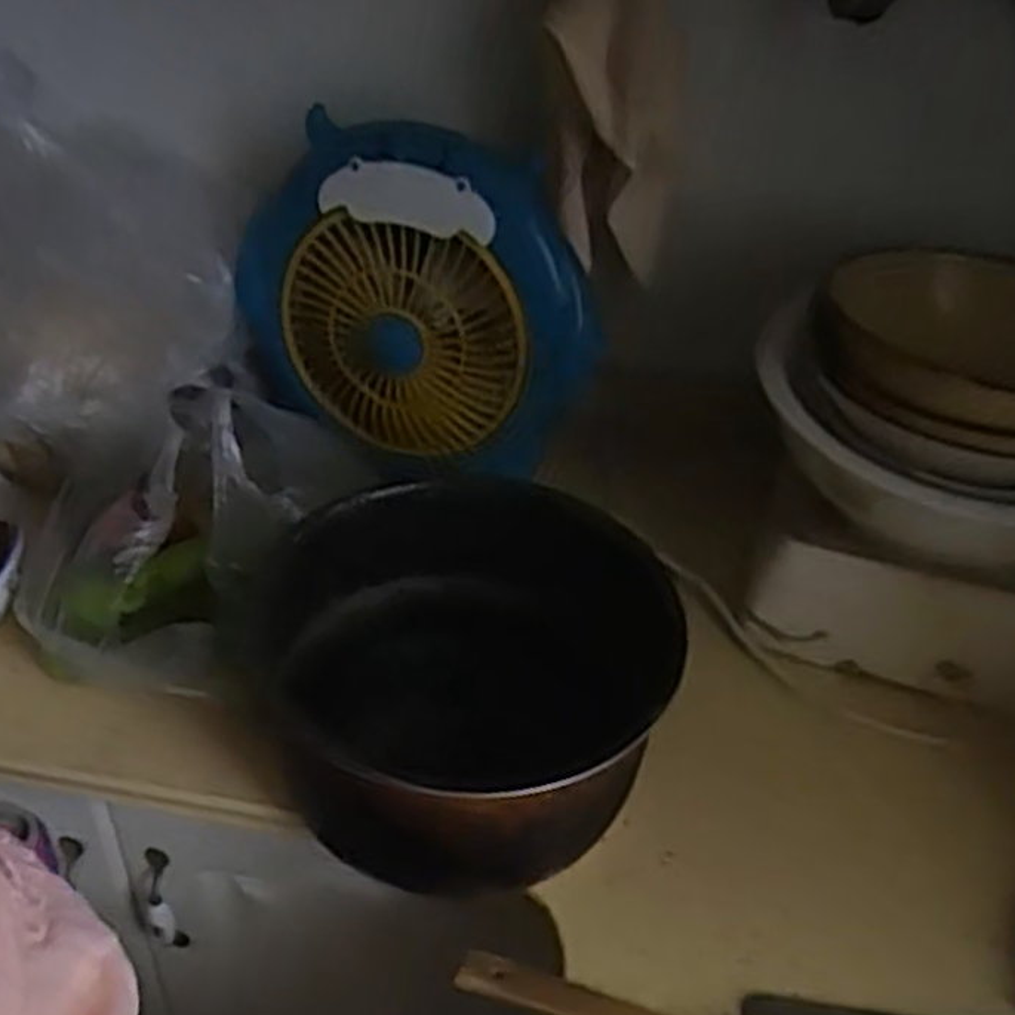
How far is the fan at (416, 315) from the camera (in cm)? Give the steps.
Edge pixels: (257, 211), (586, 386)
Real size ~ 26.5 cm
Size in pixels = sqrt((586 - 257)**2 + (386 - 211)**2) = 373 px
Focal length ~ 1140 px
Distance from the camera = focal length * real size / size in pixels = 1140 * 26.5 / 373 = 81.0 cm
